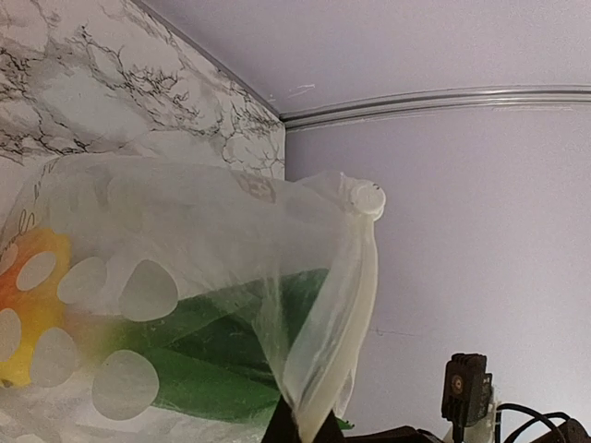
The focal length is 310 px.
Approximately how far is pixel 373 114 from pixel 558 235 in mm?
444

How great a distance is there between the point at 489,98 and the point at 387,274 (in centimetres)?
41.1

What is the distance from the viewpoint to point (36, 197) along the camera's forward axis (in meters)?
0.19

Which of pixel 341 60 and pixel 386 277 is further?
pixel 386 277

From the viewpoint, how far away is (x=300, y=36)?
1.325 feet

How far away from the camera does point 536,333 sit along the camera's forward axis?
1.442ft

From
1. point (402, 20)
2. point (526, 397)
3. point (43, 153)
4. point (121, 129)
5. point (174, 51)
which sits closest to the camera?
point (43, 153)

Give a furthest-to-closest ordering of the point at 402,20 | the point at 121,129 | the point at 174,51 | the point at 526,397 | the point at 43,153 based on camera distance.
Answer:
the point at 526,397
the point at 402,20
the point at 174,51
the point at 121,129
the point at 43,153

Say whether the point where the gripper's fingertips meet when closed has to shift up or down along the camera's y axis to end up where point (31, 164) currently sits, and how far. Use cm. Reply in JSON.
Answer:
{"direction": "up", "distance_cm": 10.4}

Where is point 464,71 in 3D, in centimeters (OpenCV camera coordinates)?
(29.7, -28.4, 46.4)

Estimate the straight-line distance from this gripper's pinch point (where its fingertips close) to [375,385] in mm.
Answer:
540

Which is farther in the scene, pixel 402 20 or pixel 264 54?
pixel 264 54

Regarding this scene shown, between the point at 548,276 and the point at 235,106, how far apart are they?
63.1 centimetres

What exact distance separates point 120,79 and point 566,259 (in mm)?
739

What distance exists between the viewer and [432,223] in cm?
54.7

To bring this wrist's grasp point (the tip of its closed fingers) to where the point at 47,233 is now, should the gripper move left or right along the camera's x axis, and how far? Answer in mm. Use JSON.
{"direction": "left", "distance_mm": 204}

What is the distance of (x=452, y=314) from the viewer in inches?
20.15

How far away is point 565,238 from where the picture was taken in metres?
0.44

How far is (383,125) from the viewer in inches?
23.81

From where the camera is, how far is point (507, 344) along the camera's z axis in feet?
1.51

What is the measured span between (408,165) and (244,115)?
12.72 inches

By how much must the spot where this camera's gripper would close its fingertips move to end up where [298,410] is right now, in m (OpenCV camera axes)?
(-0.002, -0.006, -0.022)

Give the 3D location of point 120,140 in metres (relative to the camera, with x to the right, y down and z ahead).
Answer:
(-0.183, -0.088, 0.272)

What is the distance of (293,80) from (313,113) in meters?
0.12

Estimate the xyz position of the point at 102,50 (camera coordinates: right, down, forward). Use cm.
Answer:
(-20.4, -18.2, 23.8)

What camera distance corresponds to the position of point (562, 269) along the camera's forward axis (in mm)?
436

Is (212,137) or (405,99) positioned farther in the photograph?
(405,99)
